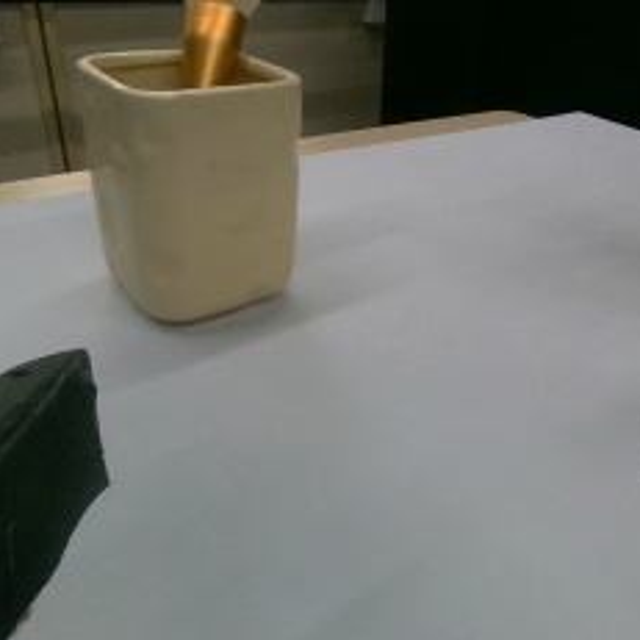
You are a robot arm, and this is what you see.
Operator: If the hand sits mid-frame, which side of it, left or right, has less room to spare because of the cup?
Robot: left
Operator: The cup would fall on which page of a book spread, left or right, if the image is printed mirrored?
Robot: right
